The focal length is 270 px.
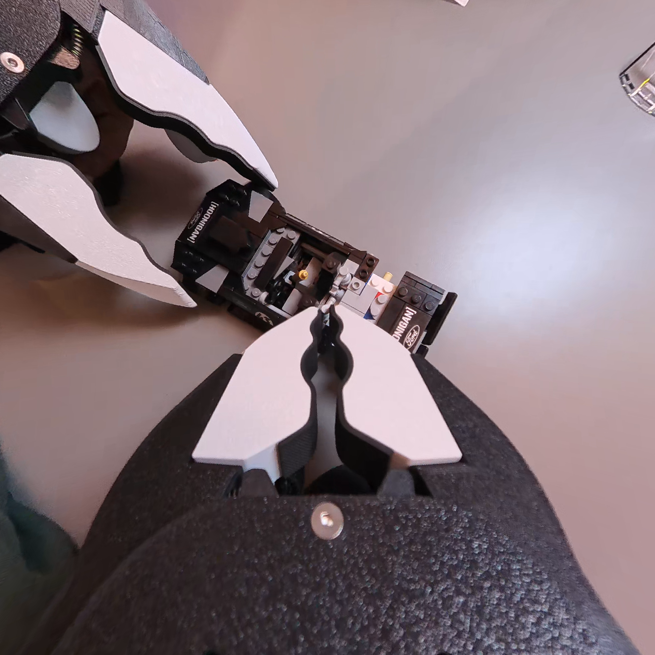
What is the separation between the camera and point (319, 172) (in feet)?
0.639

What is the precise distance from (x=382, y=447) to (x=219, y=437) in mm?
40

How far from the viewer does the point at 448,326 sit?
0.174 meters

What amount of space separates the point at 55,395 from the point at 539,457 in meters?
0.312

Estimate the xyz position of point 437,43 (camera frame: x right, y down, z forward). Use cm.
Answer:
(8.0, -20.7, 20.0)

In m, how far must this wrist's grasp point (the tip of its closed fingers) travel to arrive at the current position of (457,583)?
0.114

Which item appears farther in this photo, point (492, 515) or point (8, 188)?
point (8, 188)

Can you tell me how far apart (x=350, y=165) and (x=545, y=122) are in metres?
0.135

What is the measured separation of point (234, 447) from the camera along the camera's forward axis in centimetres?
6.6

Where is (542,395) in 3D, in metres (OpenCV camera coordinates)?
(0.129, 0.041, 0.165)

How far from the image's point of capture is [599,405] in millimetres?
162

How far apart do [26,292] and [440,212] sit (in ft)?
0.980

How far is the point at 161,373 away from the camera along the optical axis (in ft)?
0.604

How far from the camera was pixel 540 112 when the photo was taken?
18.8 centimetres

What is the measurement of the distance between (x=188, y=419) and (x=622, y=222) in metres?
0.262

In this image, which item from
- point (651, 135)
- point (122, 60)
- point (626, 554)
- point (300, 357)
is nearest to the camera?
point (300, 357)

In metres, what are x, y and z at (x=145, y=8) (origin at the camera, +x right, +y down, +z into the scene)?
(-0.078, -0.136, 0.117)

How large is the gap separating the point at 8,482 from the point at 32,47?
0.243 meters

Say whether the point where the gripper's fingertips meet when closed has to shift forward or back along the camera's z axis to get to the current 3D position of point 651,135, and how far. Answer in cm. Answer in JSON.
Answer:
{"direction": "forward", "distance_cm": 3.6}

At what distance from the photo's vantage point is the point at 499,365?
0.169 m

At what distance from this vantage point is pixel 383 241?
18.5 centimetres

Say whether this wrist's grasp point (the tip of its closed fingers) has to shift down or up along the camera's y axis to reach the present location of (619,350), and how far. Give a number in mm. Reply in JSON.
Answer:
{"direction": "down", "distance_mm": 22}

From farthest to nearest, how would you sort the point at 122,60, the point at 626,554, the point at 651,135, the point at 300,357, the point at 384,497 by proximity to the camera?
the point at 651,135 → the point at 626,554 → the point at 122,60 → the point at 300,357 → the point at 384,497

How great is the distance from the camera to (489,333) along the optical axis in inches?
6.77

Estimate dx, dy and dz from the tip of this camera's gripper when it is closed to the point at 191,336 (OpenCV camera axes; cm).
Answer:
(-9.2, 1.4, 4.2)

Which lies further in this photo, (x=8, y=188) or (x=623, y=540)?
(x=623, y=540)
